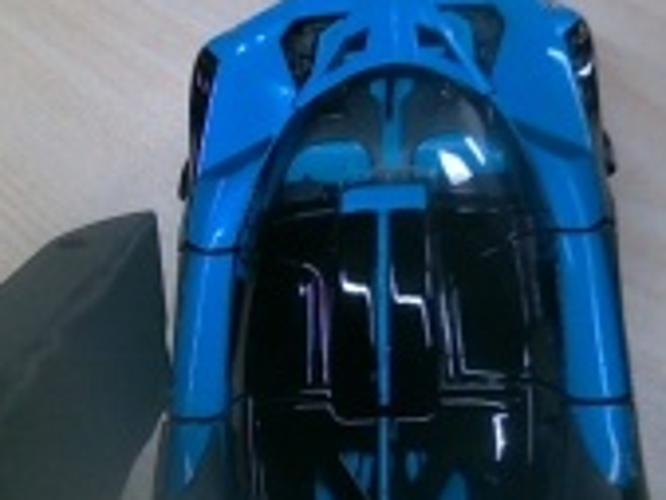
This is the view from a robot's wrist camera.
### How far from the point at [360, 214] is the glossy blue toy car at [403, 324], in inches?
0.7 in

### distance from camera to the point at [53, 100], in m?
0.179 m

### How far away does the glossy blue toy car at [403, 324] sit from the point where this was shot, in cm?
10.8 cm

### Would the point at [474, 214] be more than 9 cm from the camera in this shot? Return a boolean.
True

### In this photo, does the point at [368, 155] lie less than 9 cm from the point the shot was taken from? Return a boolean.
False

